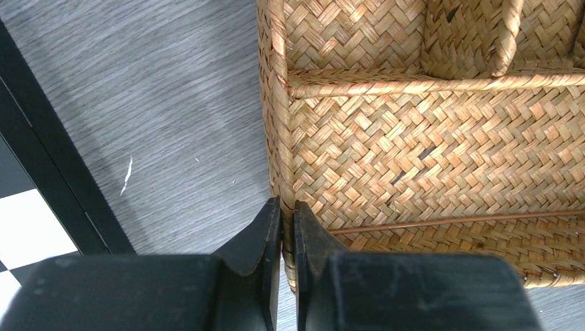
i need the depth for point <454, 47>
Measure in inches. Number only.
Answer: 5.2
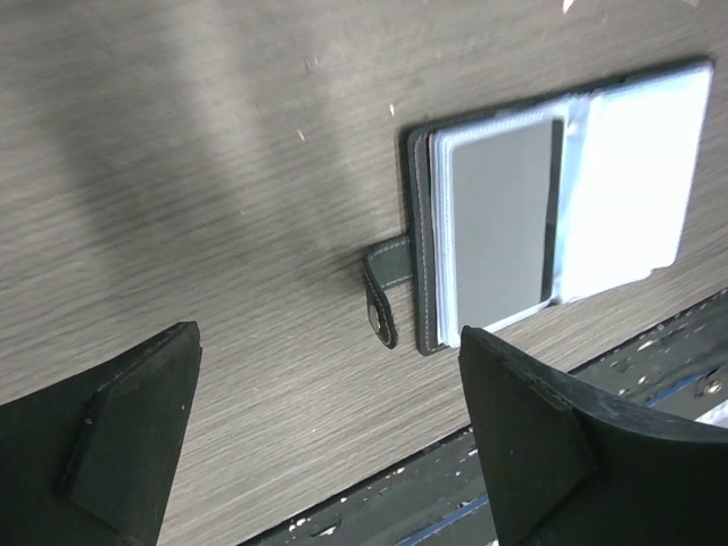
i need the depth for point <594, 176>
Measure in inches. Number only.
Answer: 8.6
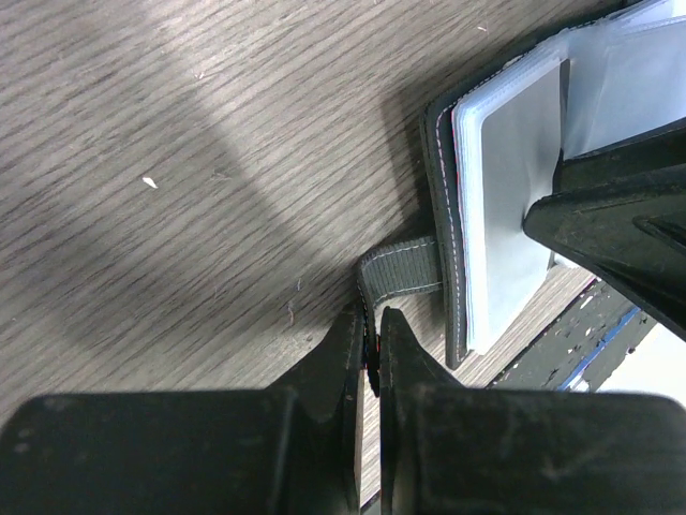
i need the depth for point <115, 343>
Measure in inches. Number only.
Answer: 4.5
